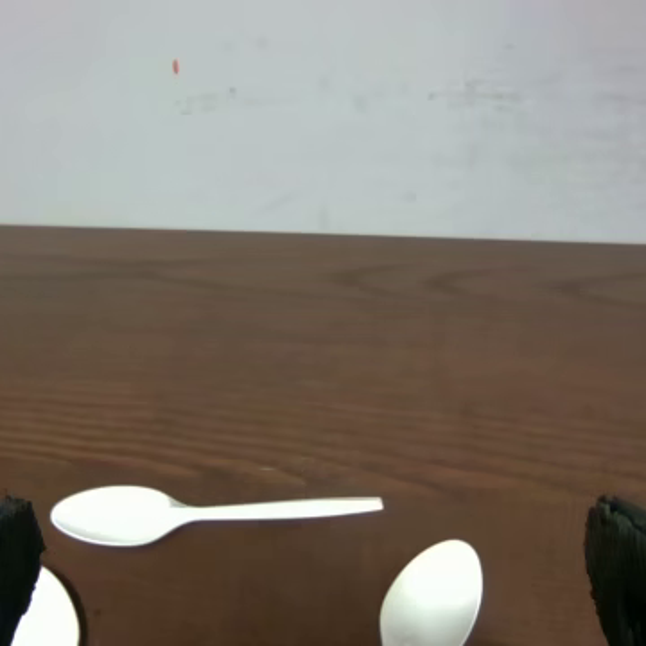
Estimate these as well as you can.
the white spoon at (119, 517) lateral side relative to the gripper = left
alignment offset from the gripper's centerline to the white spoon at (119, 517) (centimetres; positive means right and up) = [-9, -15]
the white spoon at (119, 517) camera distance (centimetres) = 30
